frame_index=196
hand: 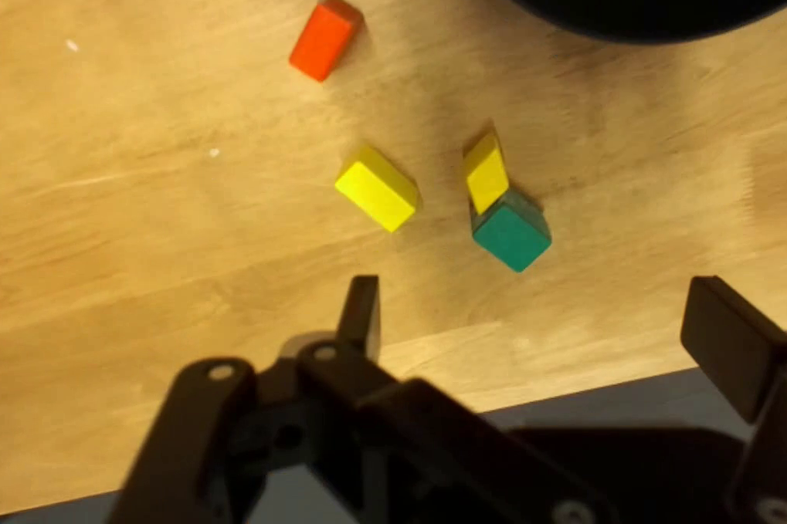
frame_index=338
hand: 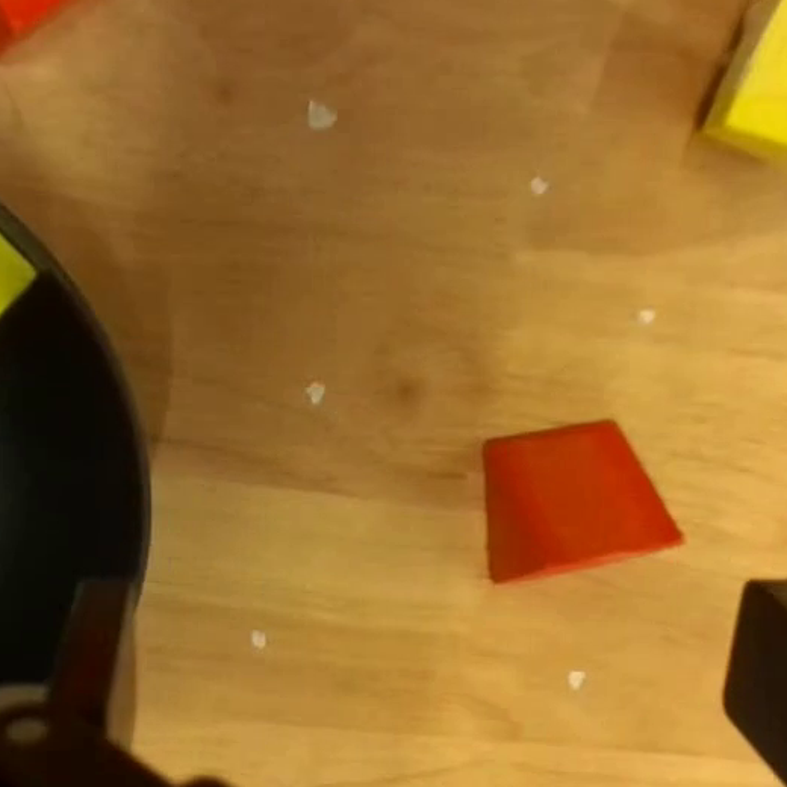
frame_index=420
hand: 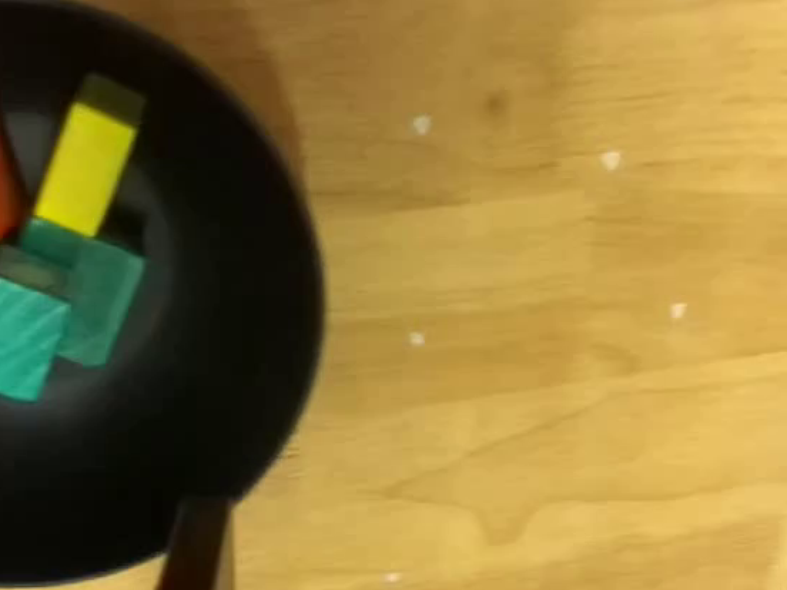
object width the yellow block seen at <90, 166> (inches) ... 0.8
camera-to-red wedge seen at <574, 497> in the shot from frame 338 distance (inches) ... 11.9
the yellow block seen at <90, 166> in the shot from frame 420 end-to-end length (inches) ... 1.7
